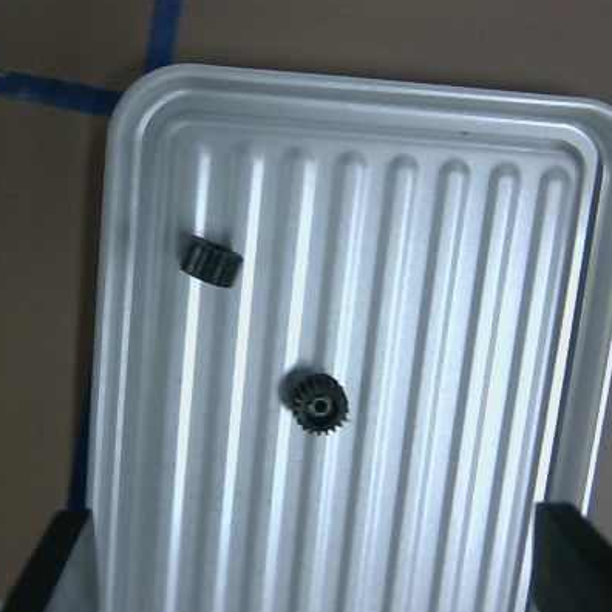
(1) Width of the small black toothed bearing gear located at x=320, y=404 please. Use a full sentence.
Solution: The width across the small black toothed bearing gear located at x=320, y=404 works out to 2.0 cm.
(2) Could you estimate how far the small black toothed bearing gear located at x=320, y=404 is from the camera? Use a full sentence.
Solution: The distance between the lens and the small black toothed bearing gear located at x=320, y=404 is 27.0 cm.
